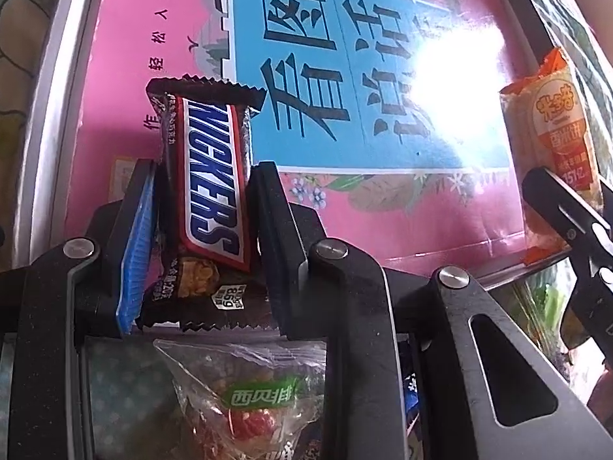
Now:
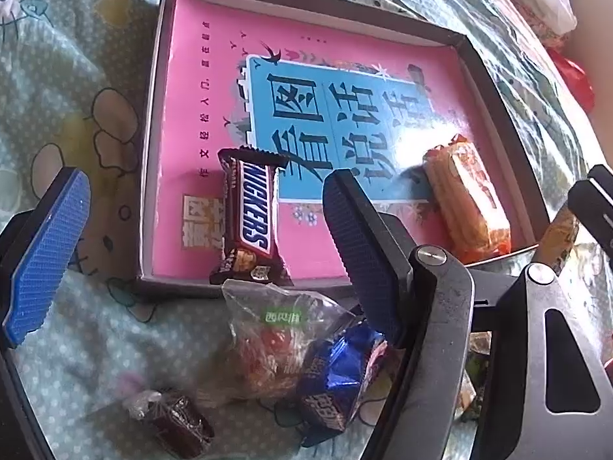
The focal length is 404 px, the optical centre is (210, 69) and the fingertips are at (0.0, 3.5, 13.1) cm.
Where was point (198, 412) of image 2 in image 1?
out of view
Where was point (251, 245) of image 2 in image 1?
[208, 248]
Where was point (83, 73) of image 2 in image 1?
out of view
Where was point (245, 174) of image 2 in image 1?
[193, 119]
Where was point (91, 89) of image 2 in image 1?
out of view
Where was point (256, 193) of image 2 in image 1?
[212, 152]
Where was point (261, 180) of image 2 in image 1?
[220, 130]
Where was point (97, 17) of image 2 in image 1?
out of view
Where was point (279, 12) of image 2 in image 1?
out of view
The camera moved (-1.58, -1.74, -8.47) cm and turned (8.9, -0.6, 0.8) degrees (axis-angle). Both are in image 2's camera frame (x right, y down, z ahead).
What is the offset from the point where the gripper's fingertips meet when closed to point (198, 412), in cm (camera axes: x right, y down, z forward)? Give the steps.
Same point in image 1: out of view, so can't triangulate
Depth ~ 12.7 cm
Right of the camera ~ -0.5 cm
Down from the camera ~ 14.8 cm
From the fingertips = (right, down, depth) - fingertips = (-0.5, 14.8, 12.7) - (0.0, 3.5, 13.1) = (-0.5, 11.3, -0.4) cm
Would closing now pinch that exact spot? no
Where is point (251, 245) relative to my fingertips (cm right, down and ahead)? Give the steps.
Same point in image 1: (208, 248)
Lens distortion: significant, but it mostly cancels in the depth
Corrected for the turn = (208, 248) rotated by (-8.9, 0.6, -0.8) degrees = (215, 329)
Parallax in y = 329 - 245 = 84 px
Pixels from centre = 329 - 69 = 260 px
Depth = (focal length * move down - pixels from centre * move ahead) / parallax = (404 * (-1.74) - 260 * (-8.47)) / 84 = (-702.96 - (-2202.2)) / 84 = 1499.24 / 84 = 17.8 cm
Right of the camera ~ 2.0 cm
Down from the camera ~ 8.4 cm
From the fingertips = (right, down, depth) - fingertips = (2.0, 8.4, 17.8) - (0.0, 3.5, 13.1) = (2.0, 4.9, 4.7) cm
Would closing now pinch that exact spot? no
